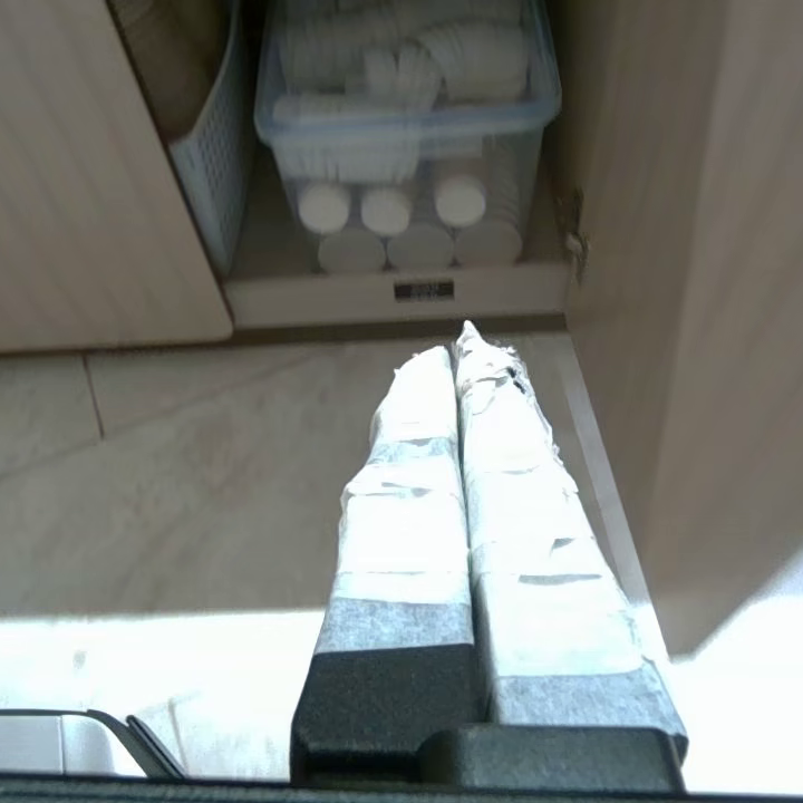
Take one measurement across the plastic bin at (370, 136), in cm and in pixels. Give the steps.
True span ≈ 28.1 cm
Endpoints: (260, 136), (540, 136)
Span in pixels = 540 - 260 = 280 px
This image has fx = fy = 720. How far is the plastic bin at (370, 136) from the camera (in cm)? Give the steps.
Depth = focal length * true span / span in pixels = 720 * 28.1 / 280 = 72.3 cm
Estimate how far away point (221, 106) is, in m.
0.81
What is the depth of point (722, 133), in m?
0.43
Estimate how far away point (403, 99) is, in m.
0.77
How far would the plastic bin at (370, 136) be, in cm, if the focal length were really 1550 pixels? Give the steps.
Depth = focal length * true span / span in pixels = 1550 * 28.1 / 280 = 155.6 cm
